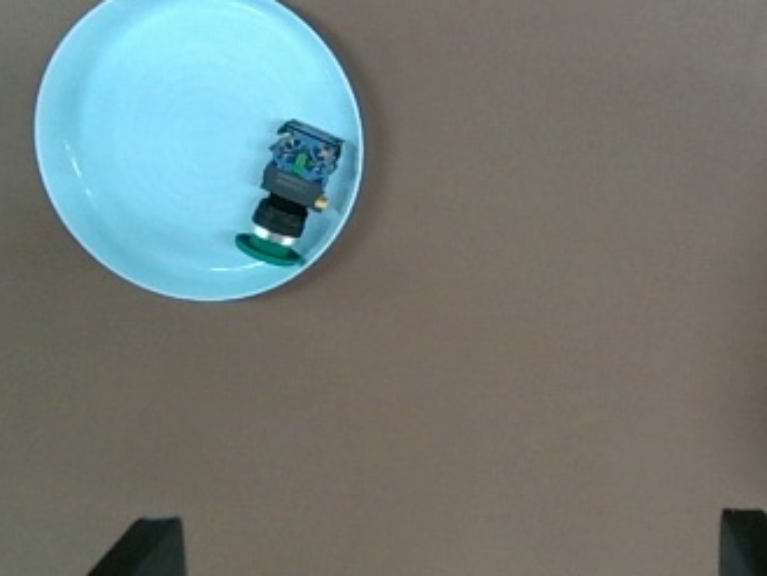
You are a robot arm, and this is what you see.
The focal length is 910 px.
Query: Sideways and up-down adjustment to point the claw at the pale blue plate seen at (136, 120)? Give it in cm. Answer in a sentence.
Result: Pointing the fingers straight at the pale blue plate calls for a shift of 20.8 cm left and 6.9 cm up.
Query: How far forward until the jaws are level with the pale blue plate? Give it in cm. Answer in a sentence.
Result: Along the tool axis, the pale blue plate sits beyond the tool tip by 35.9 cm.
